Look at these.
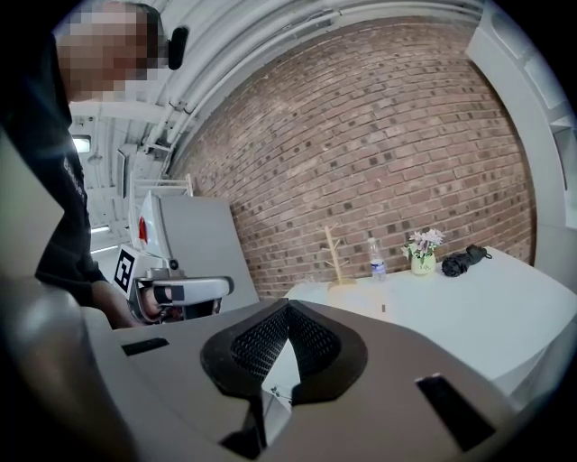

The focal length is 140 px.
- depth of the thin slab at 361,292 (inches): 22
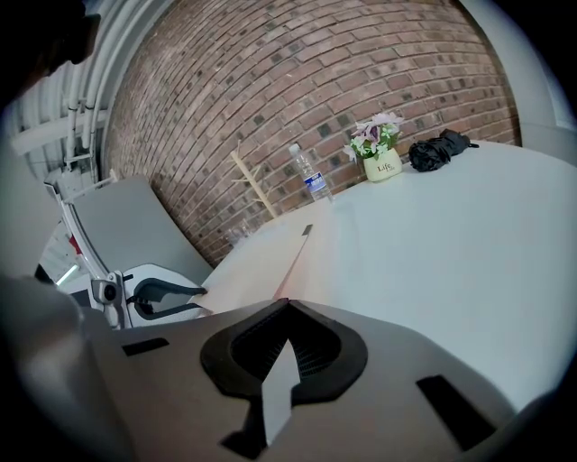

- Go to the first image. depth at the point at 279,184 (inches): 33
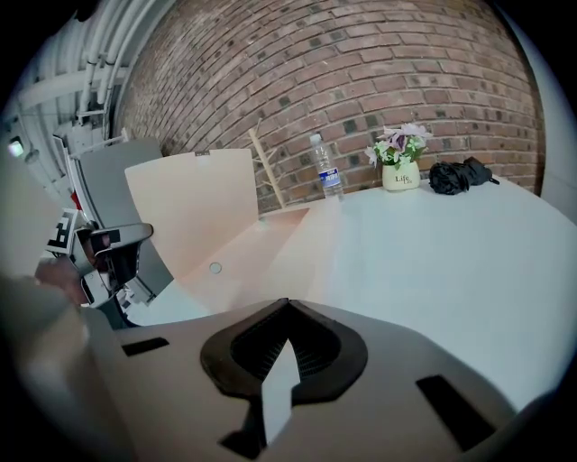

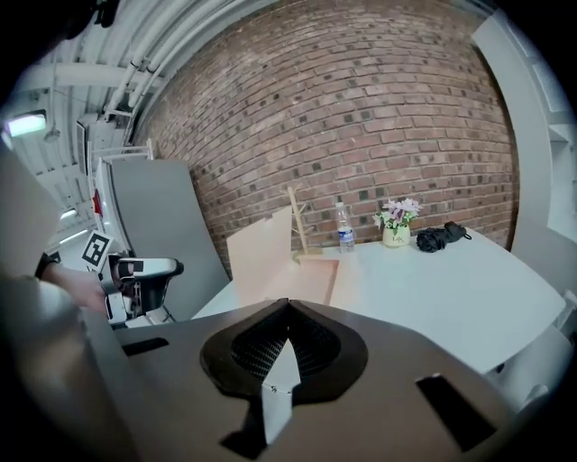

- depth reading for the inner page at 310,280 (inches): 19
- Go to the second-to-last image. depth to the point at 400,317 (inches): 4
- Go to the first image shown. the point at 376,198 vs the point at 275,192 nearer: point at 376,198
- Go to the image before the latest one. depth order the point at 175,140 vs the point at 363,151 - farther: point at 175,140
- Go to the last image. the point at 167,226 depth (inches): 24
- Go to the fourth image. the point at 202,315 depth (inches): 16
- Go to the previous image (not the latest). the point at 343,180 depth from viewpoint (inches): 19
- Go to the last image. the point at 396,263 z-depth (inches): 16
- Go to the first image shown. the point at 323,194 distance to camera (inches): 29
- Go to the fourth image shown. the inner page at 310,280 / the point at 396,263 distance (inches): 13
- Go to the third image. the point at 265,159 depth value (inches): 18
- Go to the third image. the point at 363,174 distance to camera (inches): 18
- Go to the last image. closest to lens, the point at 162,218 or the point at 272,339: point at 272,339
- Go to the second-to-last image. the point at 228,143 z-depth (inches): 21
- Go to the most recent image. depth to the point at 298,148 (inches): 23
